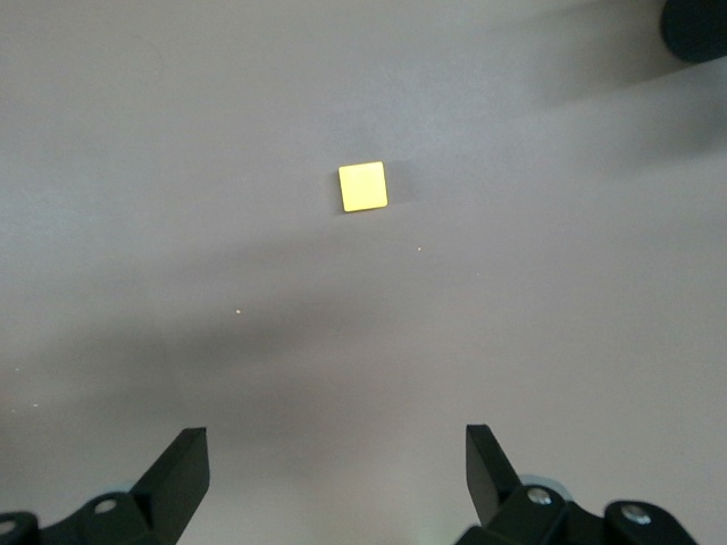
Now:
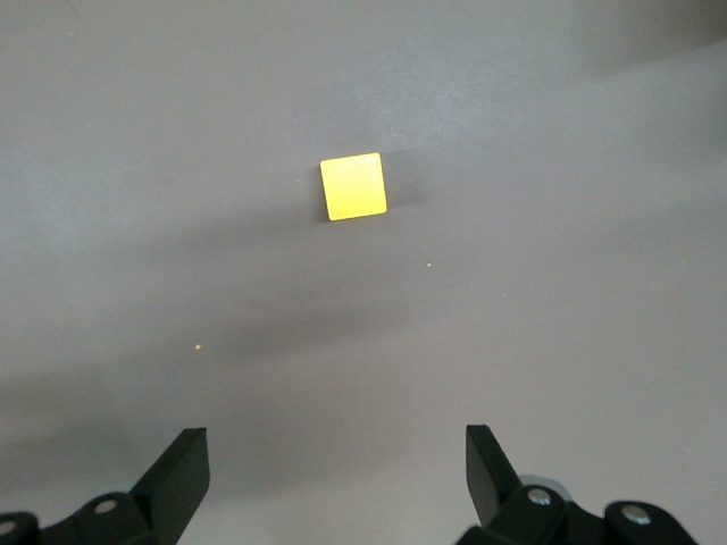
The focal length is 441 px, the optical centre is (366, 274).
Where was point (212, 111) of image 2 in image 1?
[258, 130]
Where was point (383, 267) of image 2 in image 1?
[384, 250]
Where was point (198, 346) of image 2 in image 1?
[238, 312]
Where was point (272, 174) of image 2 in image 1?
[300, 177]
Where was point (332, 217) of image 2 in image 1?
[346, 209]
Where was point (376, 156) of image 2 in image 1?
[380, 164]
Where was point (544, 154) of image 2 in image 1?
[507, 165]
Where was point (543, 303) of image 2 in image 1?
[509, 280]
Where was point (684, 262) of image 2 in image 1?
[617, 250]
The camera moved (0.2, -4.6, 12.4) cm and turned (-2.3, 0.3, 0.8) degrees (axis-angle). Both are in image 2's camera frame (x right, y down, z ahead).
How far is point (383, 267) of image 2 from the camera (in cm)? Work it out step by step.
In image 1: (384, 250)
Lens distortion: small
Without the rotation = (384, 250) rotated by (2.3, -0.3, -0.8) degrees = (381, 232)
Disparity in y = 232 - 267 = -35 px
Pixels from centre = 232 - 274 = -42 px
Depth = (focal length × move down - pixels from centre × move ahead) / disparity = (441 × (-4.6) - (-42) × 12.4) / (-35) = (-2028.6 - (-520.8)) / (-35) = -1507.8 / (-35) = 43.1 cm
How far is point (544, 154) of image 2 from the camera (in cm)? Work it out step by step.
In image 1: (507, 165)
Lens distortion: small
Without the rotation = (507, 165) rotated by (2.3, -0.3, -0.8) degrees = (504, 144)
Disparity in x = 504 - 544 = -40 px
Pixels from centre = 504 - 366 = 138 px
Depth = (focal length × move right - pixels from centre × move ahead) / disparity = (441 × 0.2 - 138 × 12.4) / (-40) = (88.2 - 1711.2) / (-40) = -1623 / (-40) = 40.6 cm
